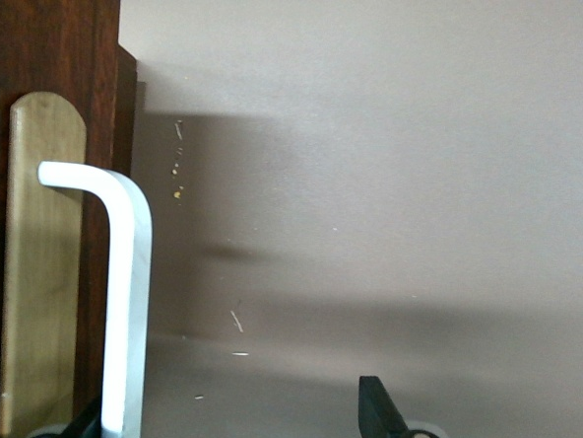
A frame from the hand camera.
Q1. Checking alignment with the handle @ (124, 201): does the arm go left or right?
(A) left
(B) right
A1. A

